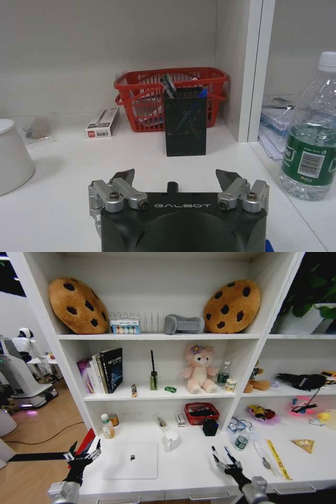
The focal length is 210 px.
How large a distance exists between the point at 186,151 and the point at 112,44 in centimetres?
37.5

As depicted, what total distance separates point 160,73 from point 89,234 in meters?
0.442

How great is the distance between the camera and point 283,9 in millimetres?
522

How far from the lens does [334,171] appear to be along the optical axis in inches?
9.41

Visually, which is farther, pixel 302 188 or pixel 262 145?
pixel 262 145

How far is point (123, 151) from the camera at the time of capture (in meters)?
0.411

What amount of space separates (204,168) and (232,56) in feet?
0.774

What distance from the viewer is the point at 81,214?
266 millimetres

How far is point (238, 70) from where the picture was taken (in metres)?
0.382

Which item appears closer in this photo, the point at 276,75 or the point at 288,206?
the point at 288,206

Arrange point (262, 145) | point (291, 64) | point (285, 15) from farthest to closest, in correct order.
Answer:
point (291, 64), point (285, 15), point (262, 145)

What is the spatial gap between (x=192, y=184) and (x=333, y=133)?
0.600 feet

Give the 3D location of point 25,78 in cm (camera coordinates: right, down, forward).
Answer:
(-41.3, -14.7, 59.9)

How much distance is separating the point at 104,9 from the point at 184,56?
0.240m

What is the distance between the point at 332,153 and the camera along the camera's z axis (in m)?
0.226

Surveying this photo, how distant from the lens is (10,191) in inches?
12.50

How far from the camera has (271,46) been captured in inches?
22.07

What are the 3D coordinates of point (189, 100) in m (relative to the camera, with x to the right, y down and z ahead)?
(0.039, -0.043, 0.333)

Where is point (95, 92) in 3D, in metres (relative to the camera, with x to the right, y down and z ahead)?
(-0.210, -0.106, 0.616)

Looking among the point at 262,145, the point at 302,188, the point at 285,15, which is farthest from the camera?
the point at 285,15

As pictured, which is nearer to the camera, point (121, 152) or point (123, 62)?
point (121, 152)

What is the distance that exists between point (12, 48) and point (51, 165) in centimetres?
40.7

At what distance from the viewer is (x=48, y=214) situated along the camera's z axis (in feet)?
0.887
